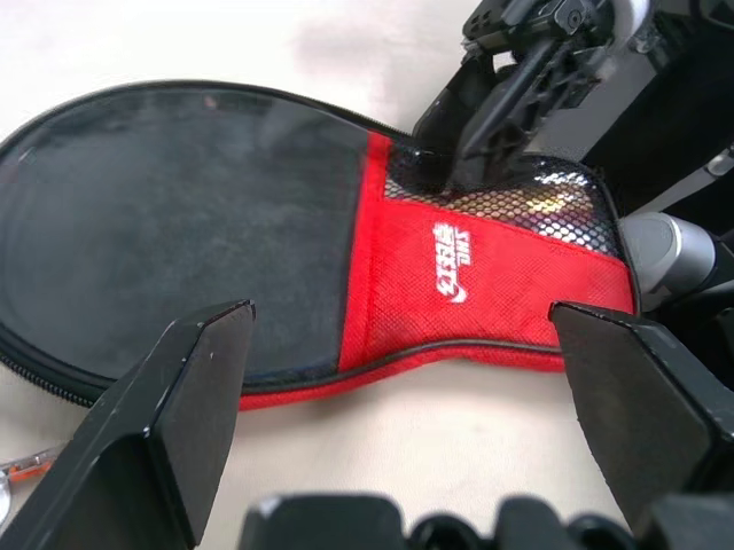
Q: Depth-wise, which is further back, pixel 633,346 or pixel 237,23? Tell me briefly.
A: Pixel 237,23.
Q: What's the range from the camera to pixel 454,218? Tell me briefly.
A: Somewhere near 0.200 m.
Q: Quick one: depth of pixel 688,449? Tell me briefly.
A: Pixel 688,449 sits about 0.061 m away.
Q: Report the depth value at pixel 155,236. Tell me briefly.
A: Approximately 0.178 m.
Q: depth of pixel 298,214
Tell me briefly.
A: The depth is 0.202 m.
Q: For this image, determine the depth of pixel 592,36. Tell me briefly.
A: 0.178 m.
